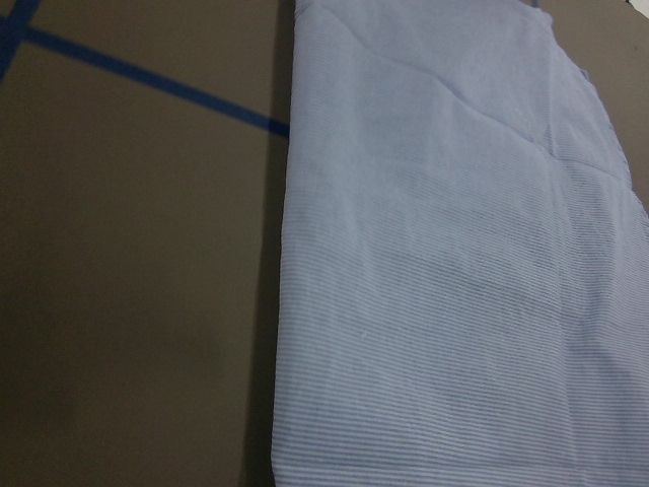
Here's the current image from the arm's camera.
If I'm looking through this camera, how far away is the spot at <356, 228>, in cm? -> roughly 26.9 cm
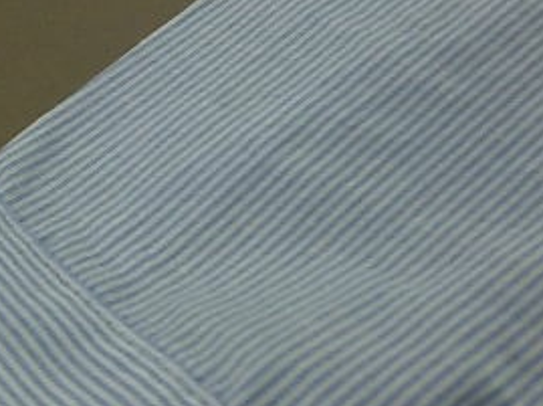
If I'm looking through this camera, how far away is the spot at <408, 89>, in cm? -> roughly 22.3 cm
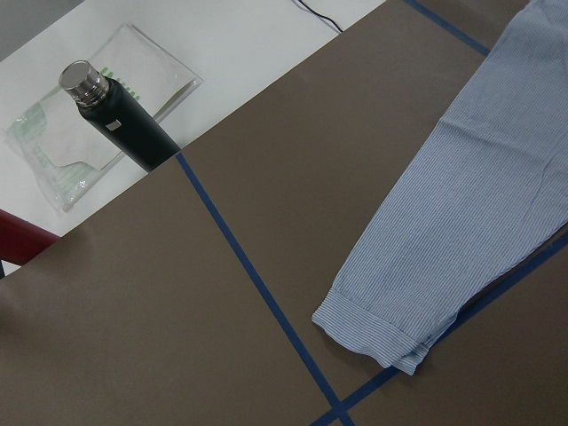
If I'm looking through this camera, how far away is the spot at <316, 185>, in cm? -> roughly 51.5 cm
